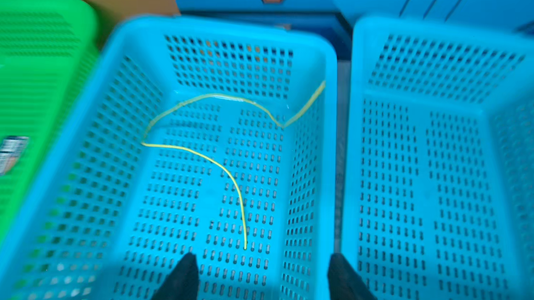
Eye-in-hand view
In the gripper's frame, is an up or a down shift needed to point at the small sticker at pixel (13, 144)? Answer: Down.
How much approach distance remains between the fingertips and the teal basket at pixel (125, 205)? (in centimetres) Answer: About 16.5cm.
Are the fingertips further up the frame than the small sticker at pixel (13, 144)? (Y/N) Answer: N.
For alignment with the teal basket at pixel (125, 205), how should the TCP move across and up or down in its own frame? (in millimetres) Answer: Left by 178mm / down by 124mm.
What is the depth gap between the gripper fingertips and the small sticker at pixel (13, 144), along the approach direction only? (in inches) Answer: About 9.0in.
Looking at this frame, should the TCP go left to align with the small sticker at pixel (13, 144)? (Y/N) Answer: Y.
